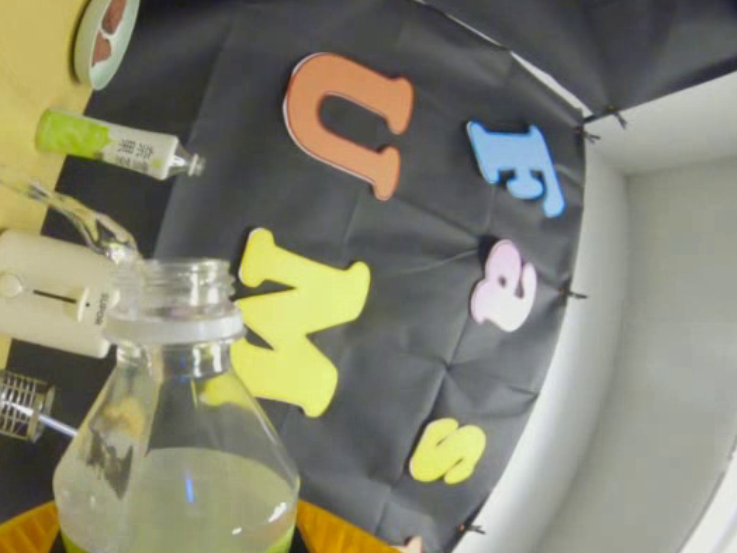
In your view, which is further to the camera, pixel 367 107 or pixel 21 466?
pixel 367 107

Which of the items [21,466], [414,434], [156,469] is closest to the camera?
[156,469]

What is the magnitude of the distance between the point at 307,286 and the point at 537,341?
0.76 metres

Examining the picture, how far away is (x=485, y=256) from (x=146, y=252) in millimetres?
783

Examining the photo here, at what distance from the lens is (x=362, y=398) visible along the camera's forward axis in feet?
3.14

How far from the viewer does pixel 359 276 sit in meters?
0.93

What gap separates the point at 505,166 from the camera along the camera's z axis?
3.731 ft

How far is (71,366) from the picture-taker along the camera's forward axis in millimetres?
624

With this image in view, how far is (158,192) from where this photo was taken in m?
0.70

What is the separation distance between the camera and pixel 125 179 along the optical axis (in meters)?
0.67

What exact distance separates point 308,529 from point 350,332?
2.697ft

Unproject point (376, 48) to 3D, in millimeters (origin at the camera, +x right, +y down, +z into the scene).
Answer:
(74, -581, 909)

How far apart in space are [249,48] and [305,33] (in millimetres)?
141

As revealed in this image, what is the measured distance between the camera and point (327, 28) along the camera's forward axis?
84.3cm

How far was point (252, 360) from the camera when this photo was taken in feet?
2.69

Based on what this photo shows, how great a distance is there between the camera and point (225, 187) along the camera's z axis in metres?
0.76

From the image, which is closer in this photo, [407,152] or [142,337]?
[142,337]

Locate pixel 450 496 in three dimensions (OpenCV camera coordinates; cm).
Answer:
(29.5, 68.2, 115.0)

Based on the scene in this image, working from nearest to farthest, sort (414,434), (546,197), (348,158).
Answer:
(348,158), (414,434), (546,197)

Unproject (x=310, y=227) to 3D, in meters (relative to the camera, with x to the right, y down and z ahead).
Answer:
(-0.108, -0.106, 0.857)

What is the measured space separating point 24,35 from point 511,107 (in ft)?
3.77

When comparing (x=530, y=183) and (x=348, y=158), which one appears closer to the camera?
(x=348, y=158)

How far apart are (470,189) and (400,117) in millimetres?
257
